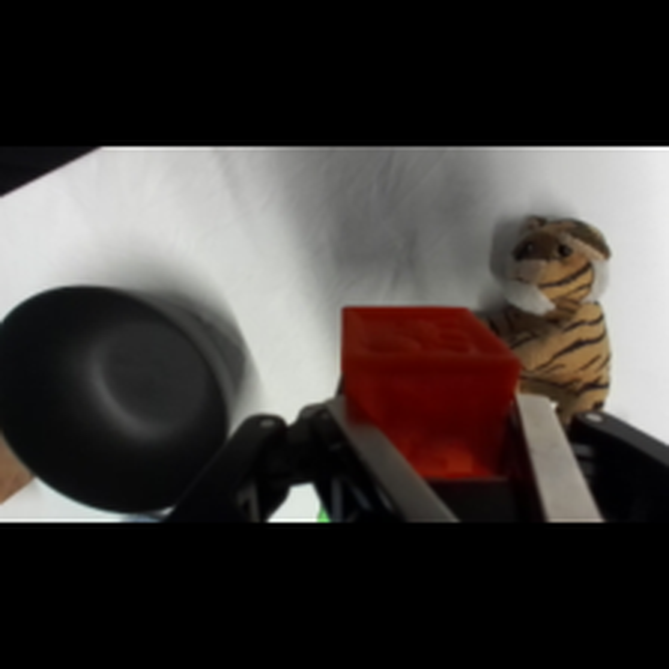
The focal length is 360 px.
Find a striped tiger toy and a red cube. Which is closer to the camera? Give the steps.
Striped tiger toy: at (554, 285), depth ≈ 20.5 cm
Red cube: at (437, 383), depth ≈ 10.8 cm
Compare the depths: 10.8 < 20.5
Closer to the camera: red cube
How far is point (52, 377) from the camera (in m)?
0.279
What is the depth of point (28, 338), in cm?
25.3
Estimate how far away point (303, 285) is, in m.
0.272
